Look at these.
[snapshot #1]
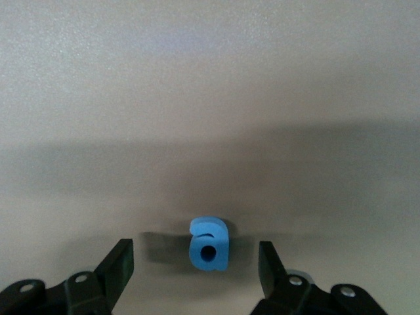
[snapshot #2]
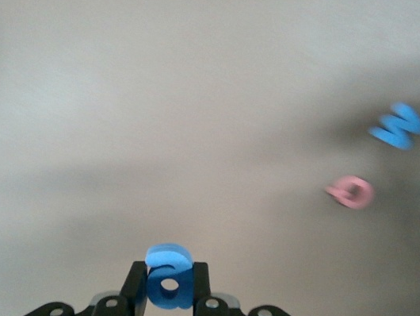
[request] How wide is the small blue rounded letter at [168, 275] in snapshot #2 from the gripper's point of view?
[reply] 2.2 cm.
